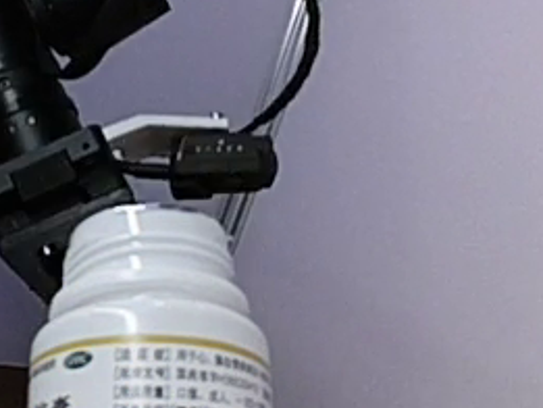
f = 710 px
### How far does the point at column 533, row 94 lie from the point of view of this shot? Answer in cm. Answer in a sentence.
I'd say 73.8 cm.

### Estimate the distance that separates the point at column 496, row 198 and the point at column 227, row 17. Answer in cm. Tell me briefly.
Just about 43.6 cm.

### Please verify whether the lens is less than 40 cm from the point at column 227, row 17. Return a boolean.
False

